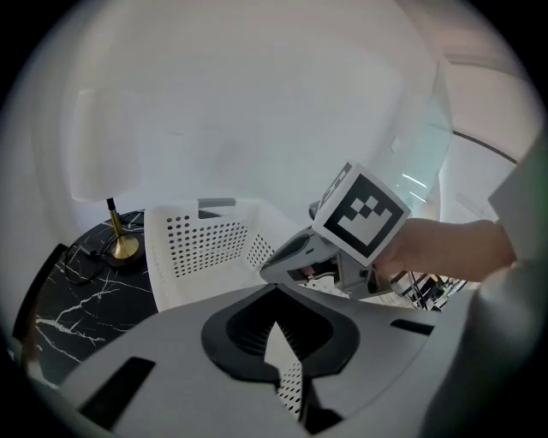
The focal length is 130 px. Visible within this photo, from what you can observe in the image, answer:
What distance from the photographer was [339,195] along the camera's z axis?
0.092 meters

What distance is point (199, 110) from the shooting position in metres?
0.325

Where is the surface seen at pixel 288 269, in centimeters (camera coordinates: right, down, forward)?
(1.7, 5.7, 14.4)

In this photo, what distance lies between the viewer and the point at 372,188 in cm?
8.4

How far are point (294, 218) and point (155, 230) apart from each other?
62.2 cm

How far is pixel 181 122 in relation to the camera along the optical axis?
1.076ft

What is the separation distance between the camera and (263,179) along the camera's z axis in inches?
21.20

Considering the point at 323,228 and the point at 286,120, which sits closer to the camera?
the point at 323,228

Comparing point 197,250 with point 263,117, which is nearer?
point 197,250

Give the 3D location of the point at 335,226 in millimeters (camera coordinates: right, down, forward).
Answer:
(49, 5, 98)

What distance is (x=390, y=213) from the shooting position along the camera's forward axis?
0.083 metres

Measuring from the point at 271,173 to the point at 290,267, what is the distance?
0.466m

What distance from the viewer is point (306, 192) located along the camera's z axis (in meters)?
0.626

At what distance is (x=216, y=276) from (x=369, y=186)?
37.2 cm

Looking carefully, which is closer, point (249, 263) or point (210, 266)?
point (210, 266)

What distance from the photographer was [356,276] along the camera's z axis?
0.124 metres

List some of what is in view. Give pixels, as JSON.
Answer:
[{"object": "perforated wall", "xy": [291, 389]}]

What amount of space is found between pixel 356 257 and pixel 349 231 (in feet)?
0.084
